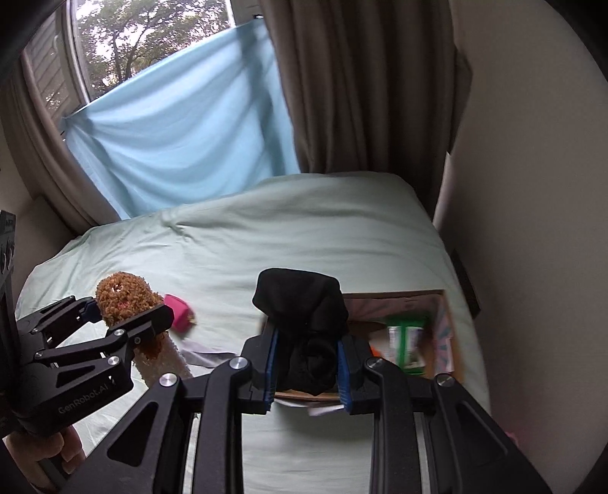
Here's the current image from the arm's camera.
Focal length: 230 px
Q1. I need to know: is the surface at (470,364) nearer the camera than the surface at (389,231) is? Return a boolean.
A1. true

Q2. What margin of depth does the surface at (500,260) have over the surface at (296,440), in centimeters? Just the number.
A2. 13.6

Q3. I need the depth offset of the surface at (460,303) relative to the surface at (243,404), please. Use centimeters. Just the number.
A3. 32.6

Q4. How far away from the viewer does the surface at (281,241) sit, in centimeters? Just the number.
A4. 56.9

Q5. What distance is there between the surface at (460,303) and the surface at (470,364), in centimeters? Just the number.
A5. 13.1

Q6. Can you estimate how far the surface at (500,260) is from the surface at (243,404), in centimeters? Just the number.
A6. 64.2

